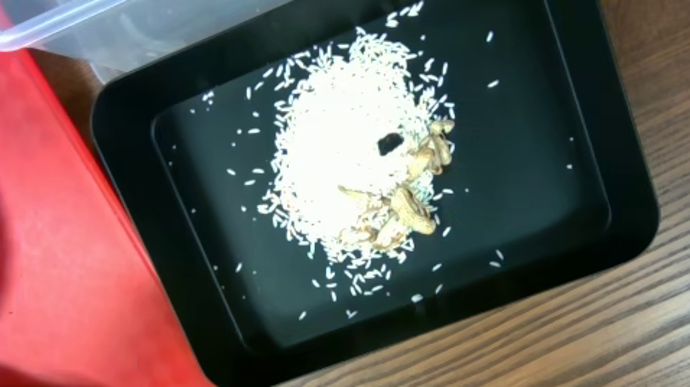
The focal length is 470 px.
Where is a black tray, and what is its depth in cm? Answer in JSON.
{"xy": [566, 217], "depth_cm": 28.5}
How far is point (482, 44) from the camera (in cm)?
26.9
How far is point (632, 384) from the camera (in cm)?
30.3
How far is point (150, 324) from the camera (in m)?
0.305
